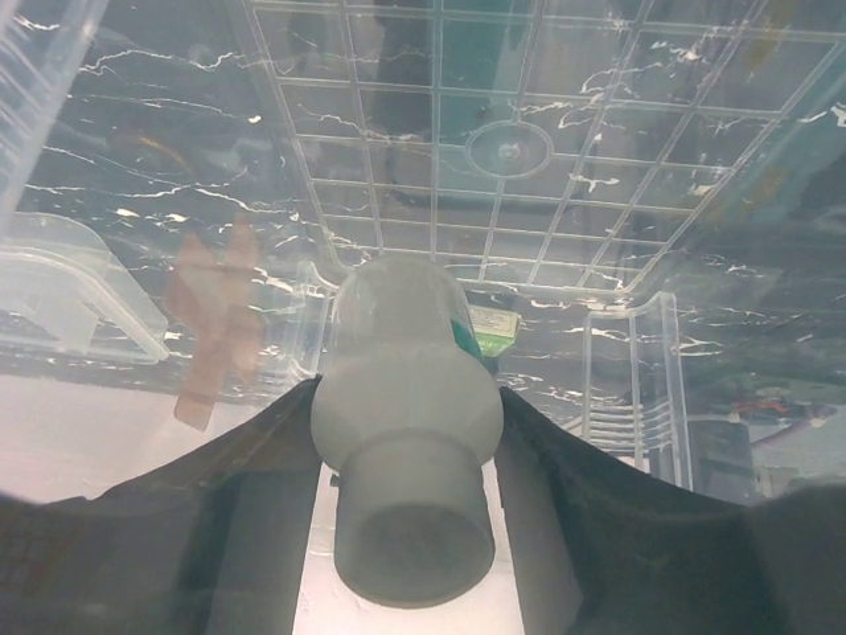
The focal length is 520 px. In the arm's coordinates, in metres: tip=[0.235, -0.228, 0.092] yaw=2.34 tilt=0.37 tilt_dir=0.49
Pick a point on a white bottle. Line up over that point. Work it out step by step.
White bottle: at (406, 410)
Spot straight below the gripper: (418, 288)
Error right in the image ≈ 0.002 m
Error up in the image ≈ 0.032 m (measured parallel to the ground, though from here the point appears below the landing spot)
Image right, in the arm's axes = (cos(yaw), sin(yaw)) = (cos(2.34), sin(2.34)) = (-0.696, 0.718)
Image up, in the arm's axes = (-sin(yaw), cos(yaw)) = (-0.718, -0.696)
Move = error right × image right + error up × image up = 0.002 × (-0.696, 0.718) + 0.032 × (-0.718, -0.696) = (-0.024, -0.021) m
New position = tip + move = (0.235, -0.228) + (-0.024, -0.021) = (0.211, -0.249) m
Distance to move = √((-0.024)² + (-0.021)²) = 0.032 m
Lined up already (within 0.02 m)? 0.032 ≥ 0.02, so no
